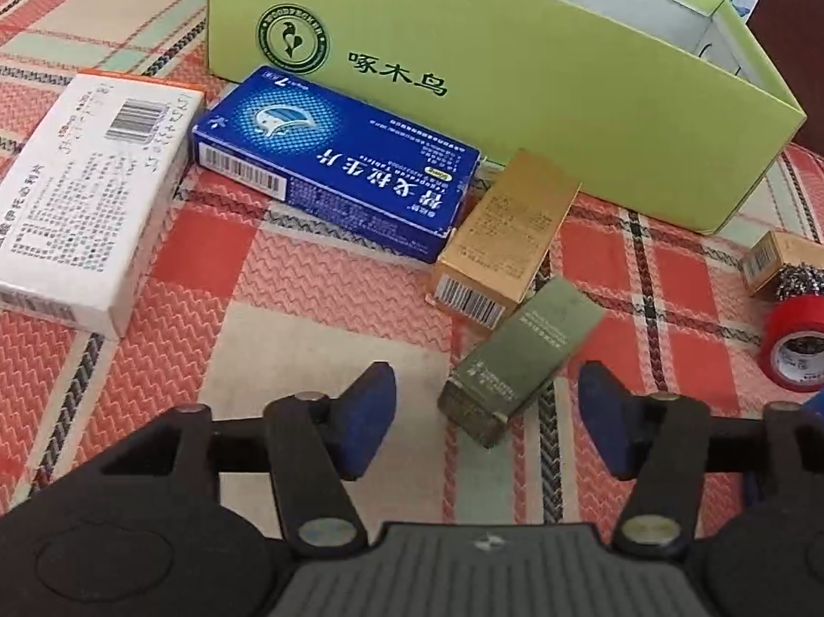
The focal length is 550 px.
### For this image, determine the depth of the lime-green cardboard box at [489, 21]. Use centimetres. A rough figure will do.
21 centimetres

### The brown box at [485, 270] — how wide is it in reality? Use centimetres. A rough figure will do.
3 centimetres

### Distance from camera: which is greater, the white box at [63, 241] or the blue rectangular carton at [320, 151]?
the blue rectangular carton

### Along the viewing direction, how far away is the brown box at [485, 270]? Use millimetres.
184 millimetres

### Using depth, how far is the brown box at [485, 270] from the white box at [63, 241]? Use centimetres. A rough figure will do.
14 centimetres

